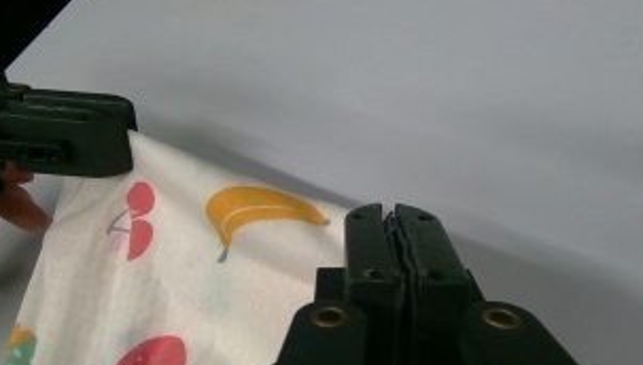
From where the camera sits, does pixel [627, 18] lie nearer than pixel [325, 15]? Answer: Yes.
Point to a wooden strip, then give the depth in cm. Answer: I don't see a wooden strip.
